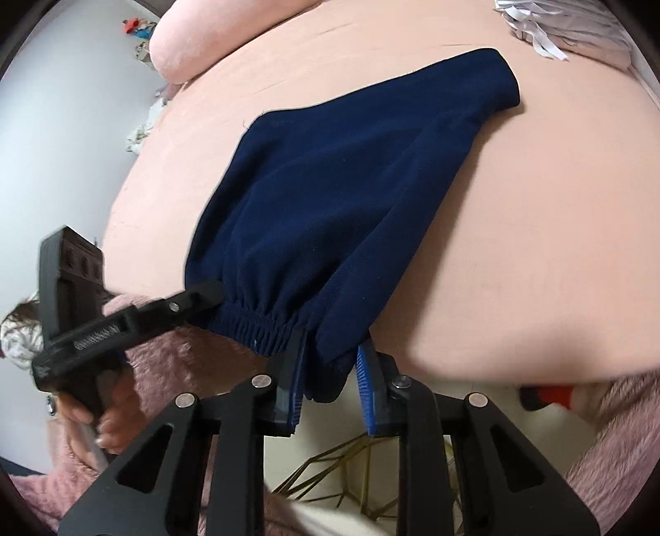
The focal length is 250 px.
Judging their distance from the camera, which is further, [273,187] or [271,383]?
[273,187]

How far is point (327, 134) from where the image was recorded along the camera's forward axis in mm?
171

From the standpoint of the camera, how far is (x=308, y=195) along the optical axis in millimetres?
153

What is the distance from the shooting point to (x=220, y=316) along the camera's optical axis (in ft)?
0.45

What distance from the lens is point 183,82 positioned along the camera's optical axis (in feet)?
2.44

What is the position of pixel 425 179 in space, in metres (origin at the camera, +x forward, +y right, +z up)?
(0.119, 0.050, 0.047)

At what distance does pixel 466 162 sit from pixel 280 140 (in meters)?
0.15

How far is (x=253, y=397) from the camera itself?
0.07 m

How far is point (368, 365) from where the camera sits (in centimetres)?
8.8

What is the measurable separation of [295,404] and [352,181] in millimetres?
121

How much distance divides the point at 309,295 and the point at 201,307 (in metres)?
0.06

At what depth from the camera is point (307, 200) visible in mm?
151

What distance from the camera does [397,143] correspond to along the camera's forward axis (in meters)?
0.14

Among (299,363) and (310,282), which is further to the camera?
(310,282)

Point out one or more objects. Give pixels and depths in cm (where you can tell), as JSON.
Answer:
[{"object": "shorts", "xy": [338, 181], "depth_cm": 14.7}, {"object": "pink pillow", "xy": [198, 37]}, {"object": "sheet", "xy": [515, 247]}]

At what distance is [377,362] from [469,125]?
14.9cm

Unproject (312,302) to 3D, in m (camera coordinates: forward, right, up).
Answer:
(0.124, -0.008, -0.015)

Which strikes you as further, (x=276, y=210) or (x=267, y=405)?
(x=276, y=210)
